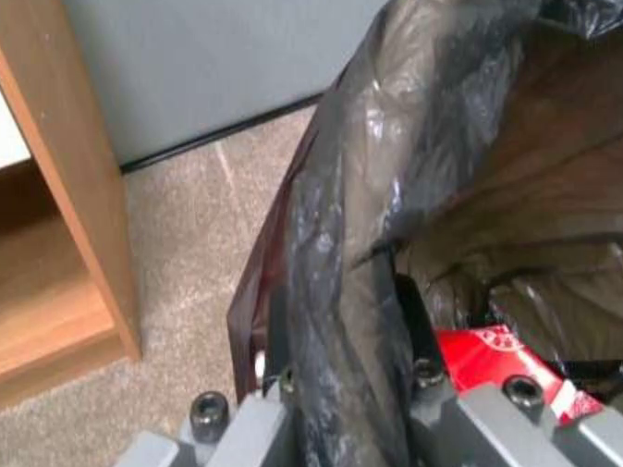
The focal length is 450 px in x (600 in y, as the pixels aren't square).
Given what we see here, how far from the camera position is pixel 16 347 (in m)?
0.552

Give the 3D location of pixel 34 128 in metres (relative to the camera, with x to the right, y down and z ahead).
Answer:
(-0.235, -0.067, 0.378)

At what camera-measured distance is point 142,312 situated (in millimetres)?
659

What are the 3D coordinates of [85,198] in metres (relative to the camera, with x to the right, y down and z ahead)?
(-0.253, -0.029, 0.501)

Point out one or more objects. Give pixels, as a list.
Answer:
- red-and-white wrapper [501,354]

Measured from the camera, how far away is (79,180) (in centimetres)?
49.7

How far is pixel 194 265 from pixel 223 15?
304mm

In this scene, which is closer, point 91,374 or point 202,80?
point 91,374

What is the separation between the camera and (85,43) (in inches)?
26.50

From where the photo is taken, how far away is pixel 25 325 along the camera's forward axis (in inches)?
22.39

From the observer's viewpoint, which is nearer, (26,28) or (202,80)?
(26,28)

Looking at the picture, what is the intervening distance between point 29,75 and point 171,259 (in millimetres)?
350

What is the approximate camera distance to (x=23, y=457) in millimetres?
551

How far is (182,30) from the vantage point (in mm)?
721

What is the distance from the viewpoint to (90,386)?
599 mm

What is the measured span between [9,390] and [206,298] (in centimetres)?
26.9

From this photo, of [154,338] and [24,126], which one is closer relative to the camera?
[24,126]

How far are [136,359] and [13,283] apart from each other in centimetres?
18.8
